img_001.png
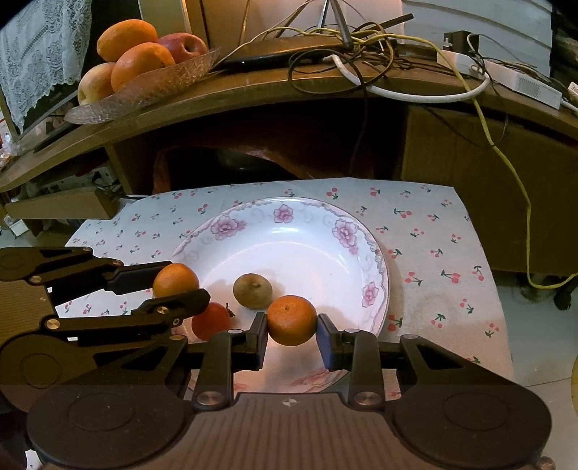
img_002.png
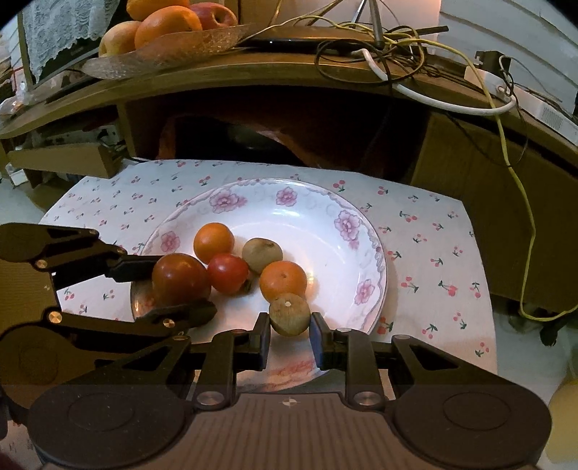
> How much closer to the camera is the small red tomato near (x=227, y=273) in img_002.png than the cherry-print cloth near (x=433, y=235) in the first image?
5.4cm.
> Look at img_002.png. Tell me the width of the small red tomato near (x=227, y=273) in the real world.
About 2.9cm.
